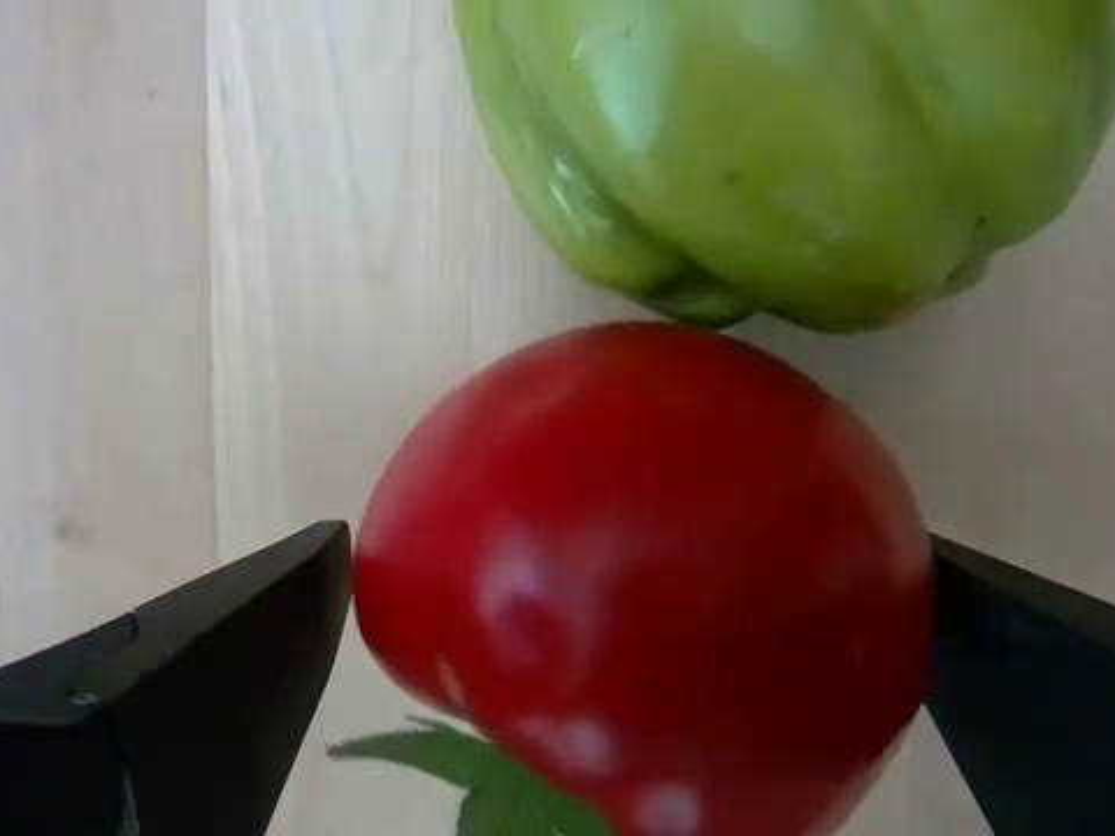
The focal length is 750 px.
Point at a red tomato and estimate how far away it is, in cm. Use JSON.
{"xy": [644, 579], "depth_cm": 7.2}
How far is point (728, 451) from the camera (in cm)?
7.7
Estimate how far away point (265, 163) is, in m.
0.131
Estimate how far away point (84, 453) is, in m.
0.141
